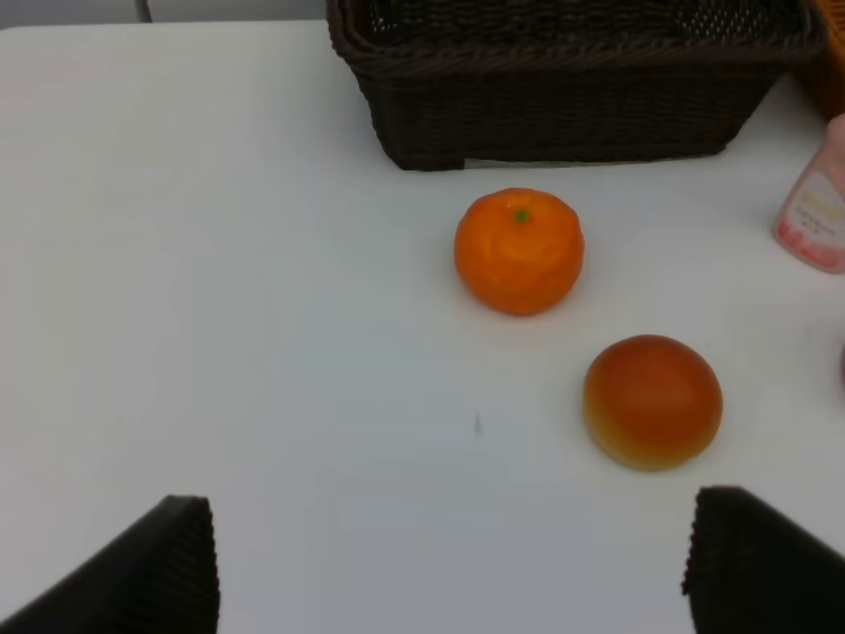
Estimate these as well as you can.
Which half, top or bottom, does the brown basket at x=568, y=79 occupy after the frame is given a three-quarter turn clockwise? top
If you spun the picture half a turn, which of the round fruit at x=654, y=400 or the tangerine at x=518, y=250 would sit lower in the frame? the tangerine
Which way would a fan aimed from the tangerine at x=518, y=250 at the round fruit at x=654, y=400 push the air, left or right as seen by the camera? right
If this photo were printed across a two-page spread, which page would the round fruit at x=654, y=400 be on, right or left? right
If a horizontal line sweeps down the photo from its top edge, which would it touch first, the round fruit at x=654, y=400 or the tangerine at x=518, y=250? the tangerine
